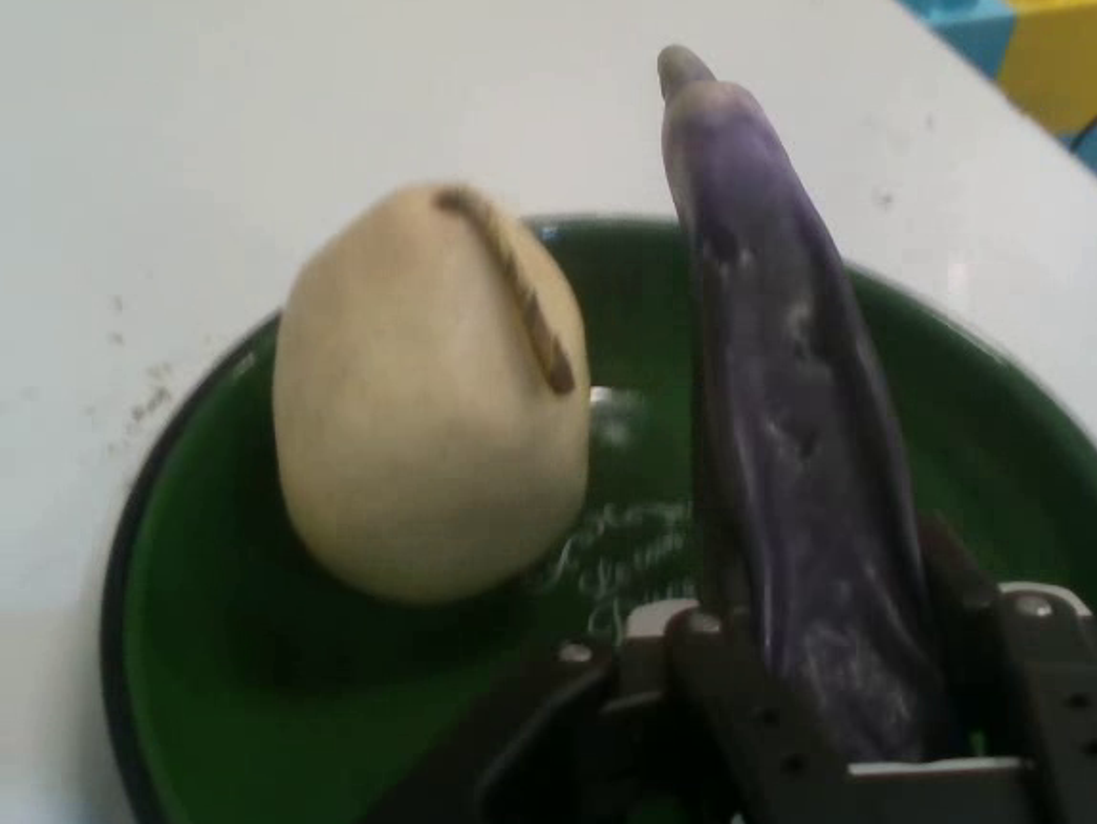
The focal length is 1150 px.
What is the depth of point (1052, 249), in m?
0.392
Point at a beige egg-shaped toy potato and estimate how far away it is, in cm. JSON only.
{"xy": [430, 381], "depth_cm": 21.3}
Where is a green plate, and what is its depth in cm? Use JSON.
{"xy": [274, 693], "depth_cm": 24.0}
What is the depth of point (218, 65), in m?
0.414
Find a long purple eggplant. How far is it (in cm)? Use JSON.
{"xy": [799, 452], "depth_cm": 16.9}
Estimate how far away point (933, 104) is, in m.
0.450
